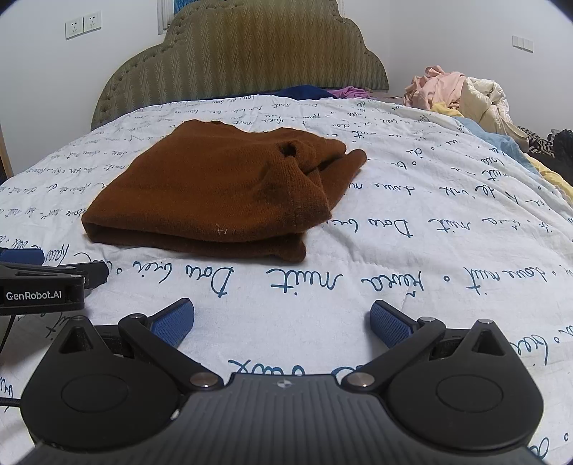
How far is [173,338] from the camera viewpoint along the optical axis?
106mm

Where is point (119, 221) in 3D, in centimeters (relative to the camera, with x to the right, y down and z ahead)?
(-12.6, -1.3, 17.6)

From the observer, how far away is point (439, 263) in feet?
0.542

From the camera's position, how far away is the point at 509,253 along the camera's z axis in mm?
162

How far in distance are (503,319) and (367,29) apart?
87.03 inches

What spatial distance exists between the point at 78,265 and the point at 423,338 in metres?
0.195

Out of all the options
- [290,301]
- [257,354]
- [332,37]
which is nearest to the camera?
[257,354]

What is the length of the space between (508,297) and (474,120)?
75.9cm

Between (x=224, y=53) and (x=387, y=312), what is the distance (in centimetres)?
137.4

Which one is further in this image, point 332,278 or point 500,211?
point 500,211

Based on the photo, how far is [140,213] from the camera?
17.4cm

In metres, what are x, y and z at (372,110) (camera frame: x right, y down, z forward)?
(0.225, -0.325, 0.591)

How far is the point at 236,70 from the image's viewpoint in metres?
1.138

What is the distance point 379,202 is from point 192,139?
205mm

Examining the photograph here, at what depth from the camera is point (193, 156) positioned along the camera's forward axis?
23.9cm

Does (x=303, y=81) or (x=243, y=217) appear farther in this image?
(x=303, y=81)

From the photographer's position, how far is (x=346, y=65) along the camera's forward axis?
5.024 feet

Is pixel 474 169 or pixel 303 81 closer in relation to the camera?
pixel 474 169

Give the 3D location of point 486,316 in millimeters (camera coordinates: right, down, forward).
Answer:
(125, 48, 124)

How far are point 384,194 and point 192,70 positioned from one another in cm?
118.8

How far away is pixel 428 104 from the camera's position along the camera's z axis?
0.708m

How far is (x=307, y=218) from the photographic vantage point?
0.499 feet

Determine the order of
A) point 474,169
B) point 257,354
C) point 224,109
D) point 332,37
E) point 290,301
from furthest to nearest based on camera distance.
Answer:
point 332,37 > point 224,109 > point 474,169 > point 290,301 > point 257,354
